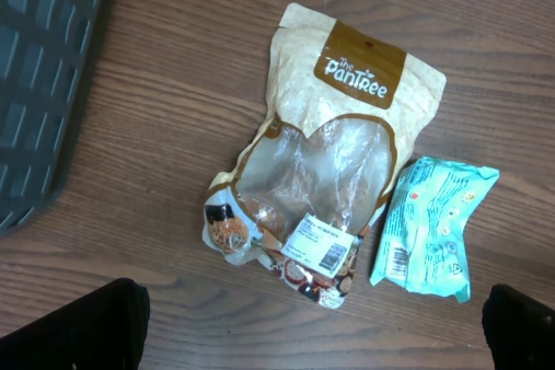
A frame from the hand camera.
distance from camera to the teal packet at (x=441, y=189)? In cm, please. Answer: I'd say 28.8 centimetres.
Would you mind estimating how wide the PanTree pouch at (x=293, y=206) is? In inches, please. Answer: I'd put it at 4.7 inches.
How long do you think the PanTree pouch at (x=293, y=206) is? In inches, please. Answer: It's 8.2 inches long.
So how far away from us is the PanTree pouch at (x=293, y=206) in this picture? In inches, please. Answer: 10.9 inches from the camera.
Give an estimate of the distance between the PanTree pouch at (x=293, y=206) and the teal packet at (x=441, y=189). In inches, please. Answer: They're about 4.7 inches apart.
